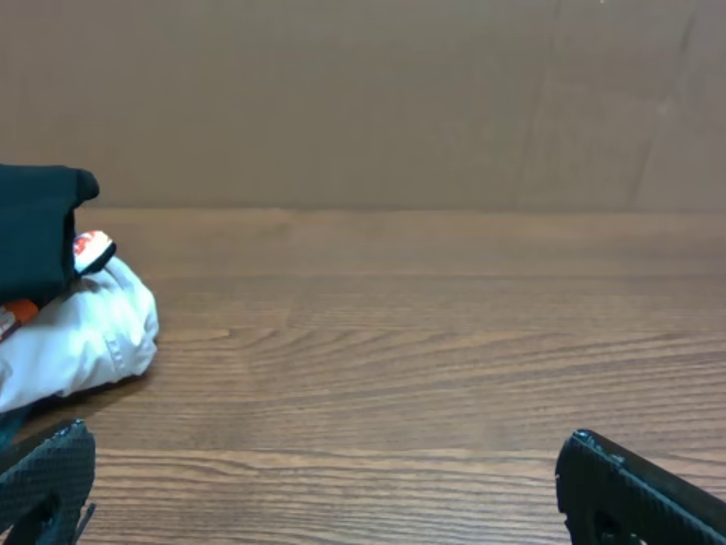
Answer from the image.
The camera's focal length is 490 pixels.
So how far away from us is point (x=120, y=504) in this picture in centimetres? Answer in JSON. Answer: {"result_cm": 25.8}
So how far away from us is point (x=144, y=183) in this picture in centimetres? Answer in JSON. Answer: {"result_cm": 59.4}
So how far away from us is point (x=274, y=43) in this picture in centimetres? Answer in JSON. Answer: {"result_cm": 51.9}
So how far away from us is point (x=318, y=88) in this picture in centimetres? Answer in JSON. Answer: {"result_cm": 54.6}
So how far away from us is point (x=536, y=457) in this picture in centimetres? Answer in JSON. Answer: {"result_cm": 30.1}
So how far away from us is point (x=614, y=84) in this picture in centimetres? Answer in JSON. Answer: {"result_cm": 55.8}
Using depth, how far is point (x=274, y=43) from point (x=144, y=183) in centimetres? Answer in JSON. Answer: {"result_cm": 23.5}
